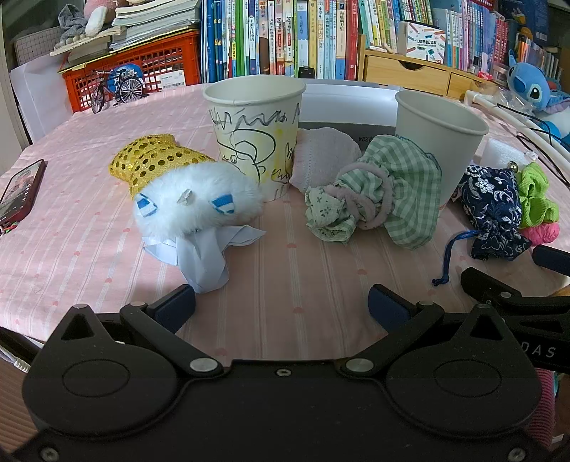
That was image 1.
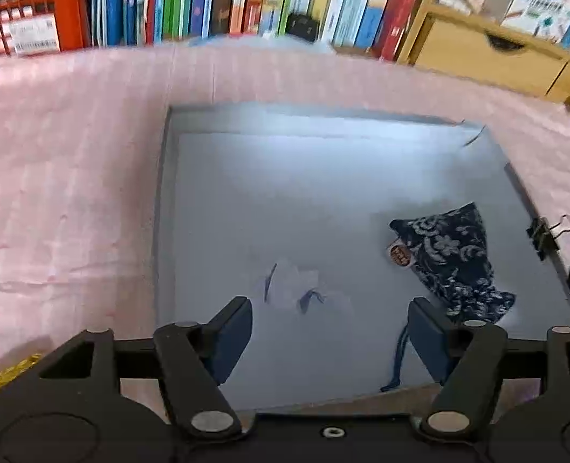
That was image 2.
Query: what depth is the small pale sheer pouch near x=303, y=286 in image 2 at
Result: ~25.2 cm
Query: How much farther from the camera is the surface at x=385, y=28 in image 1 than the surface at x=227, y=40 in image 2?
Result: 7.6 cm
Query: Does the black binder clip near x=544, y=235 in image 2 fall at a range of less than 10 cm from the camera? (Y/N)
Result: N
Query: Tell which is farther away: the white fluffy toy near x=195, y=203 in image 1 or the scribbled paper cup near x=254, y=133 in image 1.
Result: The scribbled paper cup
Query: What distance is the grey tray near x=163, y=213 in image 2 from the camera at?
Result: ~24.7 cm
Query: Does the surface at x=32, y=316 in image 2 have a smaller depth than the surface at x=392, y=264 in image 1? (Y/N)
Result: N
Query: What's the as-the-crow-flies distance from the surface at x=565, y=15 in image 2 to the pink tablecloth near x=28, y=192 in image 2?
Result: ~63.8 cm
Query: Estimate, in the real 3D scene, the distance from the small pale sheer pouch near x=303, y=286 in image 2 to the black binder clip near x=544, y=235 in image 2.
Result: ~20.4 cm
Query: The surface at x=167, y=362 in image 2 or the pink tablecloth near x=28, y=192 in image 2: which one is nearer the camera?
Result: The surface at x=167, y=362 in image 2
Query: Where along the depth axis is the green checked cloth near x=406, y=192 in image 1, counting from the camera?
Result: ~15.1 cm
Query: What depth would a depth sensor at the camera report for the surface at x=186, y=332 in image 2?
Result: ~9.7 cm
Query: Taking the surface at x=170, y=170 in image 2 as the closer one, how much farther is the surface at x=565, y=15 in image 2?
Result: ~10.9 cm
